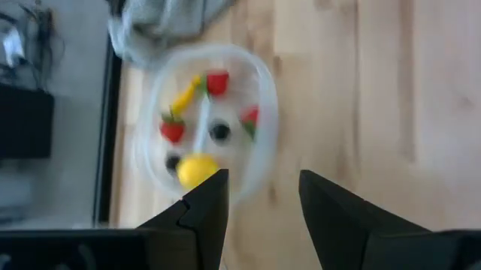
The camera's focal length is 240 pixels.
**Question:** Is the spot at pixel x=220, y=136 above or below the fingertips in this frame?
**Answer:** The spot at pixel x=220, y=136 appears above the fingertips in the frame.

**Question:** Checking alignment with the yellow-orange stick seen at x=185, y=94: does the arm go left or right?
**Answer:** Left, I think.

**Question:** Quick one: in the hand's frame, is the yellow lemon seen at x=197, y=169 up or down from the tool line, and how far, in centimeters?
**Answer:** You'd move 7.9 centimetres down.

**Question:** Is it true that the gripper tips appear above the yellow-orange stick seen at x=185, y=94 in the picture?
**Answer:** No.

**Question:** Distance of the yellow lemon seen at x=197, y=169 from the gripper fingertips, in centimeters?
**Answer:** Distance is 19.0 centimetres.

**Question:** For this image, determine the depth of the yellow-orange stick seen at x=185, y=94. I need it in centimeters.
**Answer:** Maybe 32.3 centimetres.

